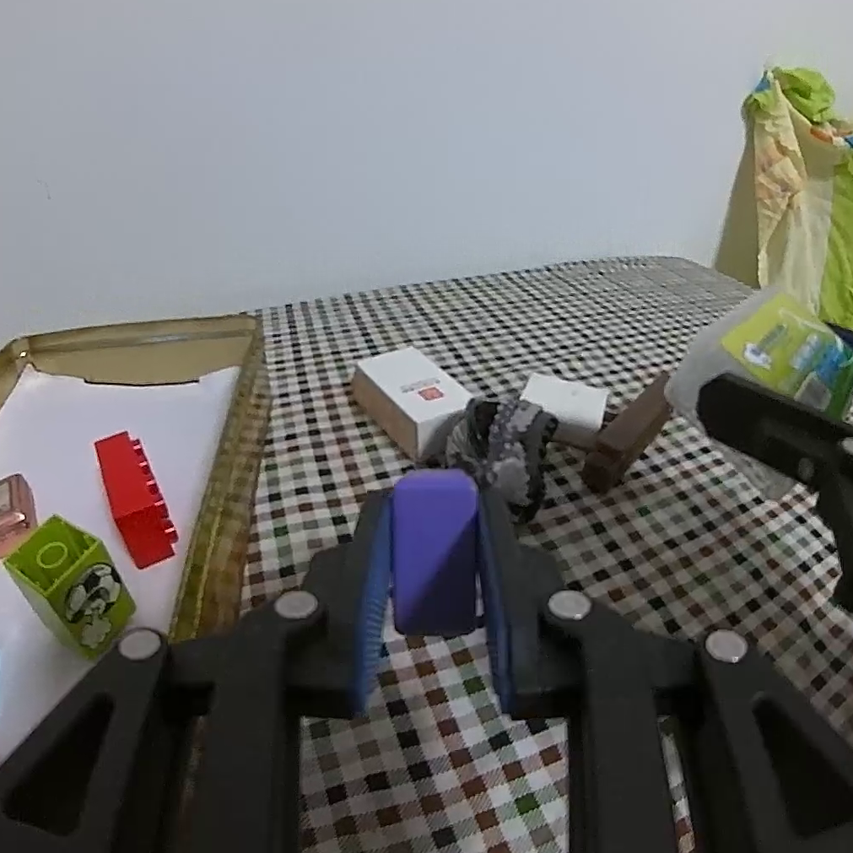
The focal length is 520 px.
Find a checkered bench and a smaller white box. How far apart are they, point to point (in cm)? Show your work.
Checkered bench: at (660, 560), depth ~ 18.9 cm
Smaller white box: at (562, 405), depth ~ 25.6 cm
Gap in the image plane ~ 6.7 cm
Depth gap = 25.6 - 18.9 = 6.7 cm
Distance = sqrt(gap in the image plane**2 + depth gap**2) = sqrt(6.7**2 + 6.7**2) = 9.5 cm
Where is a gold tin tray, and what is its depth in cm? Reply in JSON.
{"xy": [219, 466], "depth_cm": 16.8}
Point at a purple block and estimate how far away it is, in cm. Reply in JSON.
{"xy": [434, 547], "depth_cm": 10.8}
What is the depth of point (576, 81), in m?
0.44
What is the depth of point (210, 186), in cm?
36.8
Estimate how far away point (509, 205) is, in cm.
48.2
